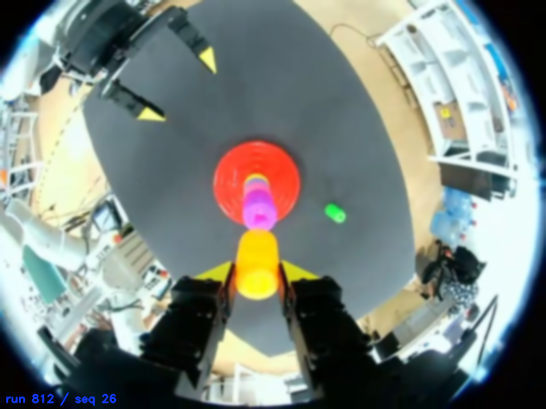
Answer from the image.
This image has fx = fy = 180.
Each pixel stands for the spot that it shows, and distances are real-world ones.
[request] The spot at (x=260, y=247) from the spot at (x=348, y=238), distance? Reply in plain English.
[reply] distance from the spot at (x=260, y=247) to the spot at (x=348, y=238) is roughly 366 mm
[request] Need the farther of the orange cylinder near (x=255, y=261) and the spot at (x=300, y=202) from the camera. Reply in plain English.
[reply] Of the orange cylinder near (x=255, y=261) and the spot at (x=300, y=202), the more distant from the viewpoint is the spot at (x=300, y=202).
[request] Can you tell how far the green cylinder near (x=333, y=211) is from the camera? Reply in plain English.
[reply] From where the picture was taken, the green cylinder near (x=333, y=211) is about 356 mm away.
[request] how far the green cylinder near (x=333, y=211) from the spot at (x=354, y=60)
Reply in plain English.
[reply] A straight line from the green cylinder near (x=333, y=211) to the spot at (x=354, y=60) would be 1283 mm long.
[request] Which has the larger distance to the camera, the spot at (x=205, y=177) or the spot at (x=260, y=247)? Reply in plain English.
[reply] Of the spot at (x=205, y=177) and the spot at (x=260, y=247), the one sitting further away is the spot at (x=205, y=177).
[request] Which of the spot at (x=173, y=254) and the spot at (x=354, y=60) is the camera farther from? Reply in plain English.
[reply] Between the spot at (x=173, y=254) and the spot at (x=354, y=60), the object deeper in the scene is the spot at (x=354, y=60).
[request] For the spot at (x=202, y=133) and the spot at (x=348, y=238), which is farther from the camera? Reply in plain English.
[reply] Checking the spot at (x=202, y=133) against the spot at (x=348, y=238), the farther from the camera turns out to be the spot at (x=348, y=238).
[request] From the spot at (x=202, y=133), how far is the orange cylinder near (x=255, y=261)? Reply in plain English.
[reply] The segment joining the spot at (x=202, y=133) and the orange cylinder near (x=255, y=261) has a length of 314 mm.
